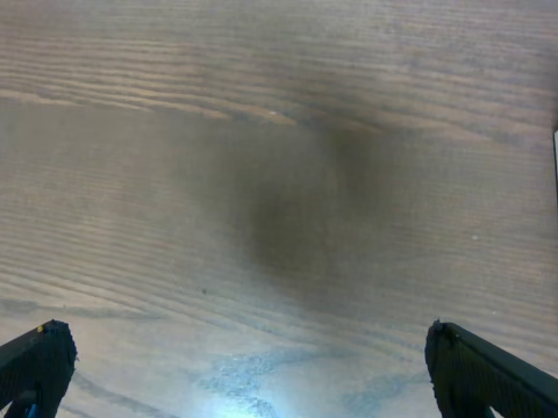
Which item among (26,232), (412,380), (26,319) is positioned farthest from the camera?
(26,232)

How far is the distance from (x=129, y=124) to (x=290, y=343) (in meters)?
0.243

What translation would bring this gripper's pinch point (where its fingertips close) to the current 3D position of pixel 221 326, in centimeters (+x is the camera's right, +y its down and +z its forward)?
(-3.6, 5.9, 19.8)

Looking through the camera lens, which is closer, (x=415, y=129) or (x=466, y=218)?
(x=466, y=218)

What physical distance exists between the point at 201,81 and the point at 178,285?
0.192 metres

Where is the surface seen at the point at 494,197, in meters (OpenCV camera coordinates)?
(0.169, -0.009, 0.313)

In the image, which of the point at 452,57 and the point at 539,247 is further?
the point at 452,57

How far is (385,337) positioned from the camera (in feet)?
0.940

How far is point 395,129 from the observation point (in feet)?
1.092

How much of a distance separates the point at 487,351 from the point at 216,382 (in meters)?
0.241

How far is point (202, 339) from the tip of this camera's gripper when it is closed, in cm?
21.3

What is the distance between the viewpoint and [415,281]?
29.7 cm

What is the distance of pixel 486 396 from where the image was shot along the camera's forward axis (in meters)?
0.081

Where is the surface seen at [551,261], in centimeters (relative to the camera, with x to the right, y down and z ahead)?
(20.2, 3.9, 29.8)

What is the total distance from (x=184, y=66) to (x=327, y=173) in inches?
6.93

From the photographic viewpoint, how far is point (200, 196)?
0.323 m

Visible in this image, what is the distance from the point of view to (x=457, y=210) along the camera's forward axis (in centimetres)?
31.1

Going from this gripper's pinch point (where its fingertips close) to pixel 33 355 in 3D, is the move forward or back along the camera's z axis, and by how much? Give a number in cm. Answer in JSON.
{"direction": "back", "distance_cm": 1.9}

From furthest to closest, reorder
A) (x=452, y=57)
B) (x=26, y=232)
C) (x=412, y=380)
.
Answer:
1. (x=452, y=57)
2. (x=26, y=232)
3. (x=412, y=380)

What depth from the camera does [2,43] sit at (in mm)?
383

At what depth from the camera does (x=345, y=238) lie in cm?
30.8

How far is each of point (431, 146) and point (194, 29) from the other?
0.829 feet

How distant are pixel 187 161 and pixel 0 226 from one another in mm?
184

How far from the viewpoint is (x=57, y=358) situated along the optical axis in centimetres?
8.6

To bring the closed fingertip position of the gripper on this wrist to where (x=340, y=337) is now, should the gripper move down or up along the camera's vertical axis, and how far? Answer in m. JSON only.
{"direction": "down", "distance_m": 0.062}

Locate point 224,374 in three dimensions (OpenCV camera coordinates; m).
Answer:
(-0.041, 0.126, 0.283)

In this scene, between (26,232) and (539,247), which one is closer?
(539,247)
